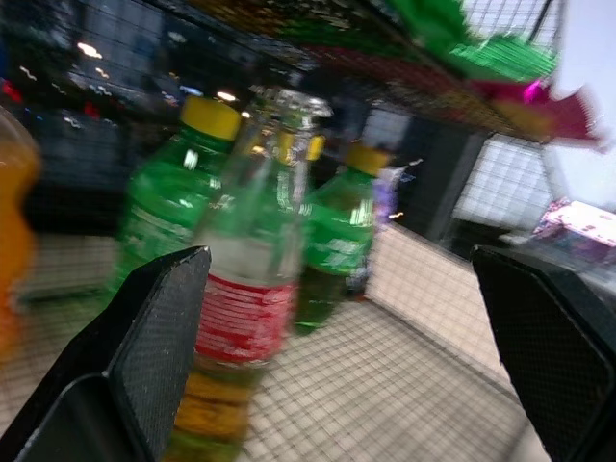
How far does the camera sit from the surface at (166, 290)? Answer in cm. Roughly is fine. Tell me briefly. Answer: Relative to the camera, the surface at (166, 290) sits at a depth of 7 centimeters.
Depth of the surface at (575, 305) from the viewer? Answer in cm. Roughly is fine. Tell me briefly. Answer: The surface at (575, 305) lies at roughly 7 centimeters from the camera.
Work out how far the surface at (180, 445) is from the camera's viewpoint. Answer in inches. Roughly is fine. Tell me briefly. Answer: The surface at (180, 445) lies at roughly 7 inches from the camera.
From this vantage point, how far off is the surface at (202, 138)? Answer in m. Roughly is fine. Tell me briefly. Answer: The z-distance from the camera to the surface at (202, 138) is 0.21 meters.
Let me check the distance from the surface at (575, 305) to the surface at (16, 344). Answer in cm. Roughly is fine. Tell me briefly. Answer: Measured in 3D, the distance from the surface at (575, 305) to the surface at (16, 344) is 26 centimeters.
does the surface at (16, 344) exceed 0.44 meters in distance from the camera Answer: No
